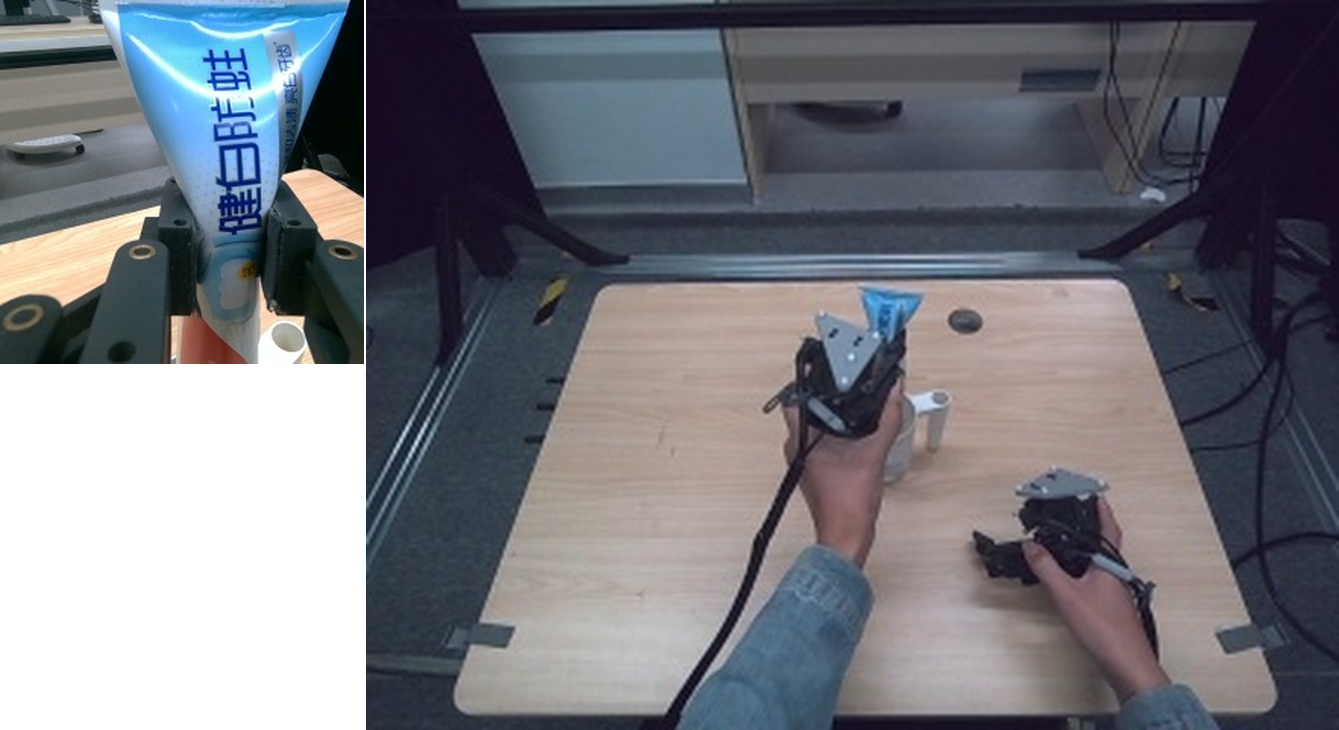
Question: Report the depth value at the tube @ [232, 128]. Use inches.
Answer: 3.2

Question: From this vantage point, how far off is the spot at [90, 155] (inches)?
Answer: 78.8

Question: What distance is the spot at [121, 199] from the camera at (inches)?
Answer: 62.6

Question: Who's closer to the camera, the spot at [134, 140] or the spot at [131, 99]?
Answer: spot at [131, 99]

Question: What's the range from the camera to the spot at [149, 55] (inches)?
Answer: 3.1

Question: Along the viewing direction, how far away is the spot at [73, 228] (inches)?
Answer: 17.4

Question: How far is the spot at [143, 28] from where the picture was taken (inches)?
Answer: 3.1

